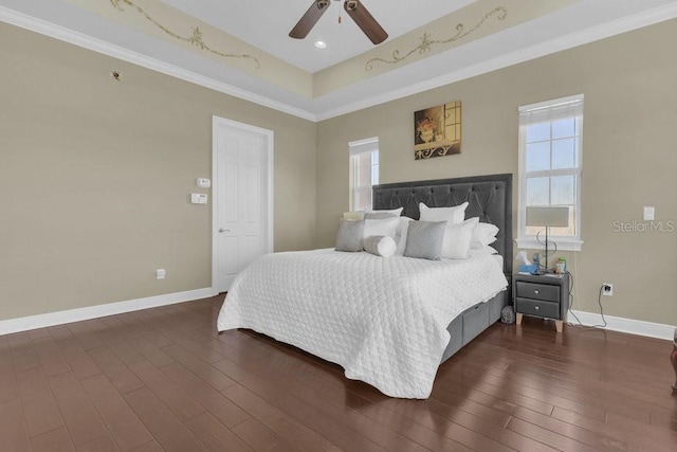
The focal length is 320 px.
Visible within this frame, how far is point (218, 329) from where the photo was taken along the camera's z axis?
9.69 ft

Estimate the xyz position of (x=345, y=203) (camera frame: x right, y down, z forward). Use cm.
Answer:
(11, -36, 523)

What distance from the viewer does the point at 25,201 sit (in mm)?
2979

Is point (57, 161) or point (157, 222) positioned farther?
point (157, 222)

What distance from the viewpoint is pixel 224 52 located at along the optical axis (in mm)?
3832

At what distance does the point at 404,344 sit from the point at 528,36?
3260 millimetres

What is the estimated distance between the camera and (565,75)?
127 inches

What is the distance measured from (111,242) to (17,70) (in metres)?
1.76

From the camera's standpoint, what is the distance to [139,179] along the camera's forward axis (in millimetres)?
3678

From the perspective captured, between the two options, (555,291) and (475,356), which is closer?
(475,356)

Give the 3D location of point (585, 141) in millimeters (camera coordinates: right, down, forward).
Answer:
(2410, -826, 3133)

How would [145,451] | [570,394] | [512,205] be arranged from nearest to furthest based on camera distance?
[145,451] < [570,394] < [512,205]

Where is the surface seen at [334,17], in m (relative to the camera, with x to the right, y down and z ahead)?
(-0.04, -2.23, 3.44)

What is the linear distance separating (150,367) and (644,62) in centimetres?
478

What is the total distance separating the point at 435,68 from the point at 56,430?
14.8 ft

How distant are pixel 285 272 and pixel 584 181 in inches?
118

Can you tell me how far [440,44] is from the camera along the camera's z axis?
3.52 metres

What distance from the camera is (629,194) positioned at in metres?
2.92

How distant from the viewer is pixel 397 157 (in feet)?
15.0

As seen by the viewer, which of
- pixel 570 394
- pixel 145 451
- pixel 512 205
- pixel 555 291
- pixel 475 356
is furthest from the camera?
pixel 512 205

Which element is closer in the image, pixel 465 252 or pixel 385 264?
pixel 385 264

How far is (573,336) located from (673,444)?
1505 millimetres

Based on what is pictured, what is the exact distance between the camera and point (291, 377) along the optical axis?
2139 mm
